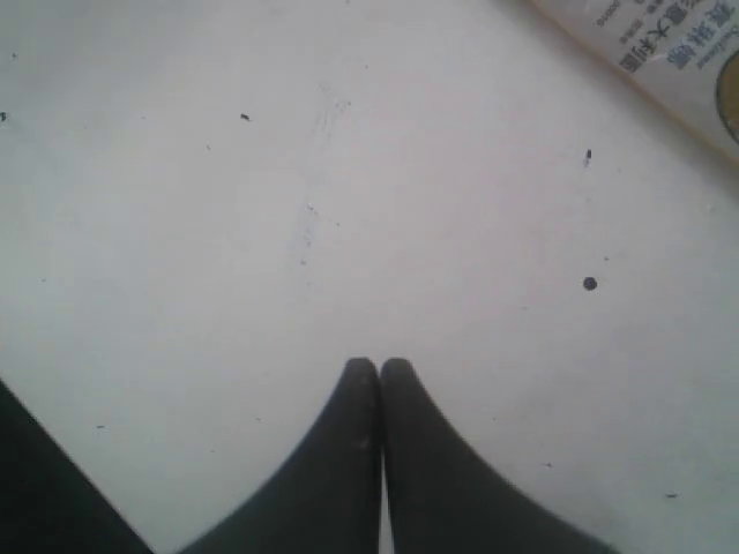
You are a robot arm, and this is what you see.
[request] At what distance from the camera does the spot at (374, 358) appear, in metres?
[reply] 0.203 metres
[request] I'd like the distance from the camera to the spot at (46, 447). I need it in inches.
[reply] 8.9 inches
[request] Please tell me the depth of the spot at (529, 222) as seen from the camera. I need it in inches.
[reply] 7.6 inches
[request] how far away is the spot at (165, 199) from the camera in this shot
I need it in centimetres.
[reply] 21.5 centimetres
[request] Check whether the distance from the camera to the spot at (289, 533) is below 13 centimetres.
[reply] yep
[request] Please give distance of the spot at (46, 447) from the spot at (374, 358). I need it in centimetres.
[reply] 13.6 centimetres
